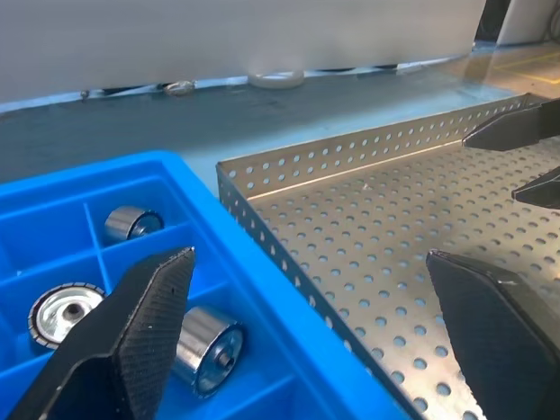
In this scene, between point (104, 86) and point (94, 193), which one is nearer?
point (94, 193)

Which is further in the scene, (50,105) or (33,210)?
(50,105)

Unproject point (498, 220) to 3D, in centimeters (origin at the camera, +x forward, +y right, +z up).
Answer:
(27.1, 16.8, -0.9)

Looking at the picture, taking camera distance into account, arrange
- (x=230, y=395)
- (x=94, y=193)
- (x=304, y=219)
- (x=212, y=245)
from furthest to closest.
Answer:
(x=304, y=219)
(x=94, y=193)
(x=212, y=245)
(x=230, y=395)

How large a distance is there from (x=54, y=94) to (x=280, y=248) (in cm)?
47.7

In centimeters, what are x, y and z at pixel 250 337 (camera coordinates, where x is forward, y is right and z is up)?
(16.6, -1.4, -6.1)

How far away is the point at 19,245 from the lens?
0.203 metres

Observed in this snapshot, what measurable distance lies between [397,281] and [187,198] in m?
0.137

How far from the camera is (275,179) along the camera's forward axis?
30.3 centimetres

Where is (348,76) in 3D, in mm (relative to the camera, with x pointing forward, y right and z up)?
(630, 122, 237)

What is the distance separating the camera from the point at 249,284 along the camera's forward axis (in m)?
0.156

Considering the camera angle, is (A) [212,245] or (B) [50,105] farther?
(B) [50,105]

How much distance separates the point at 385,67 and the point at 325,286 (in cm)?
59.9

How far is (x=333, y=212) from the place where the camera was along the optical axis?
0.281 meters

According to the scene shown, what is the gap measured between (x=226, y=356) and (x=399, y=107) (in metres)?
0.437

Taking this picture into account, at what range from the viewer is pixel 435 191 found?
1.006ft

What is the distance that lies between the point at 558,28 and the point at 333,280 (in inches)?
42.78

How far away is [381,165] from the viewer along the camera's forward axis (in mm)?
344

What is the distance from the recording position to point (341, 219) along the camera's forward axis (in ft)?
0.896

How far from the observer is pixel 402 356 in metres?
0.176

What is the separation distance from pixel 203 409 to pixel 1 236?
0.153 metres

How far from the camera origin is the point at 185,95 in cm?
53.8

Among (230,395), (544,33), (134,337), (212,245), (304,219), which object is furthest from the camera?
(544,33)
